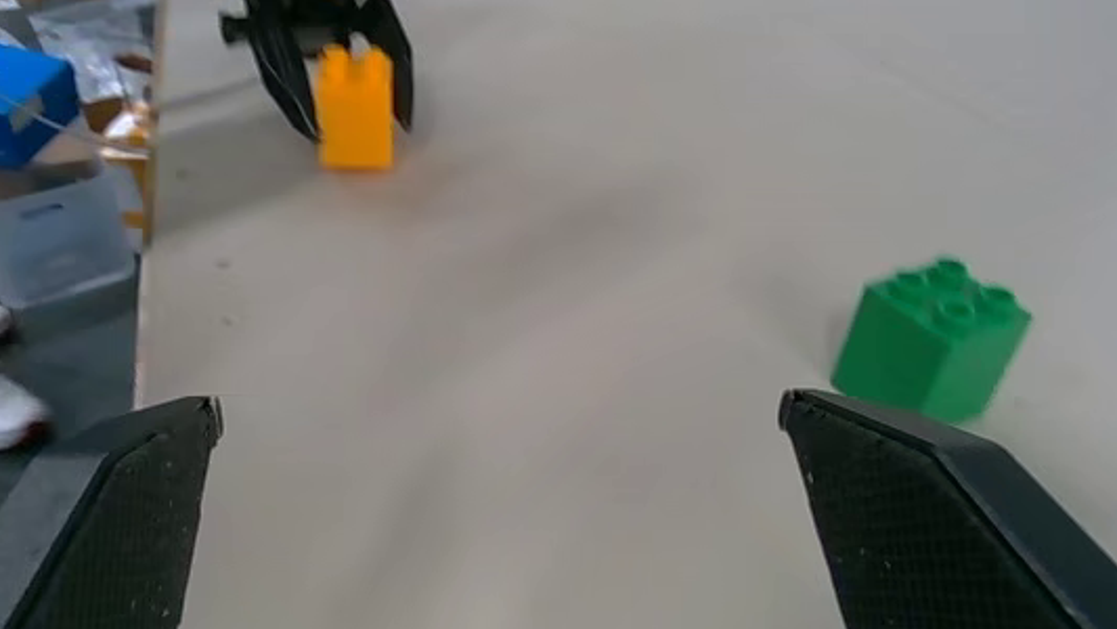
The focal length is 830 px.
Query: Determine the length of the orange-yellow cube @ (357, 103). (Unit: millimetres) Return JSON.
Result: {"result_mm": 49}
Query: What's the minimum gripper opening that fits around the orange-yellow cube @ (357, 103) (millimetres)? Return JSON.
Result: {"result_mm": 32}
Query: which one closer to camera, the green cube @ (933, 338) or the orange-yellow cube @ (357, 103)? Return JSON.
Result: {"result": "green cube"}
